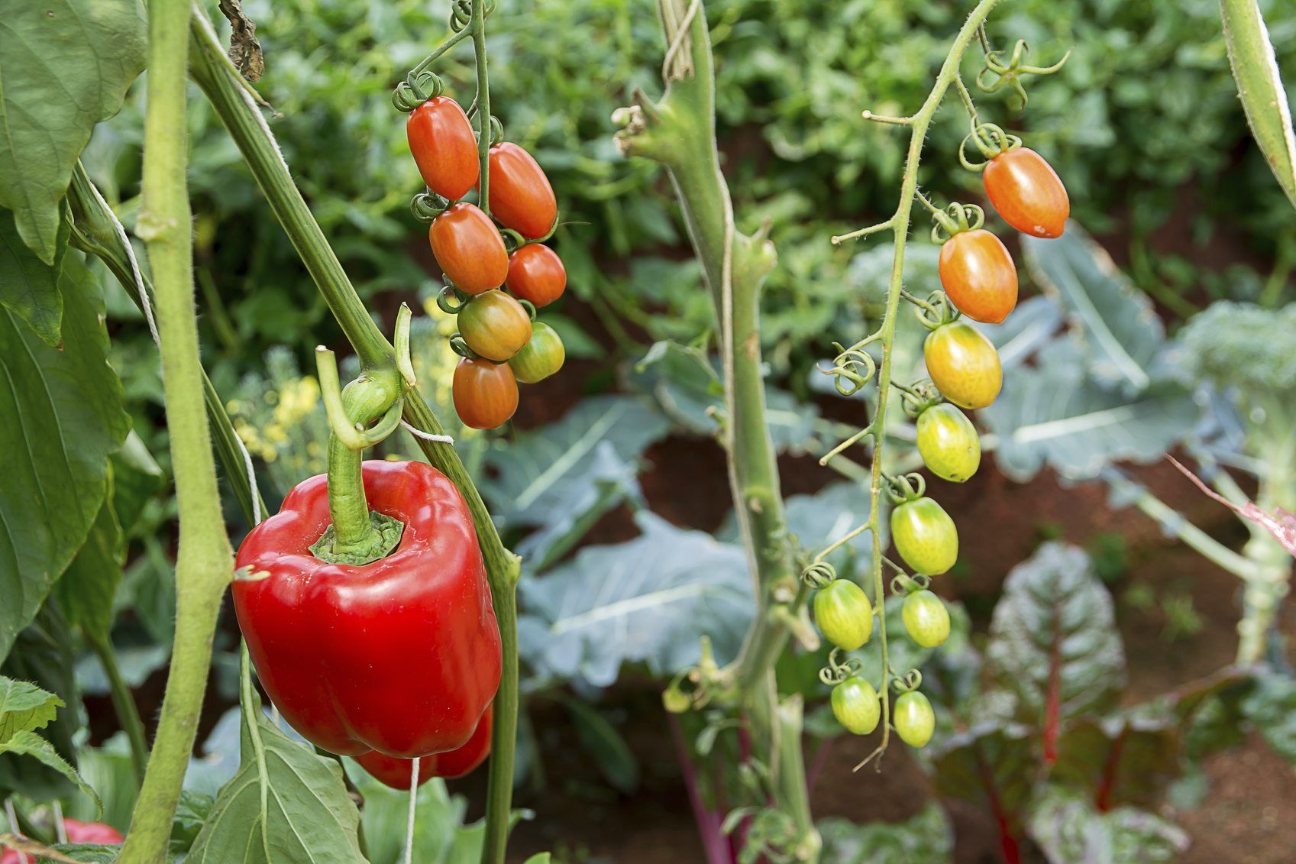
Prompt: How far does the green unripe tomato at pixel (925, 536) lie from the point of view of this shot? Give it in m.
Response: 0.549 metres from the camera.

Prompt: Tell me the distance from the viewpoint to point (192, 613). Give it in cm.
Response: Maybe 42.8 centimetres.

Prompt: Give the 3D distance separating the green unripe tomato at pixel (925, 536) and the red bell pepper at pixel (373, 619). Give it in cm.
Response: Looks like 18.9 centimetres.

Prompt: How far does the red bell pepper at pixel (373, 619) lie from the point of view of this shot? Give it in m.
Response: That's 0.486 metres.

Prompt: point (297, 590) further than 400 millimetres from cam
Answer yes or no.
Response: yes

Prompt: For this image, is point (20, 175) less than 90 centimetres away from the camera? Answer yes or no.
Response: yes

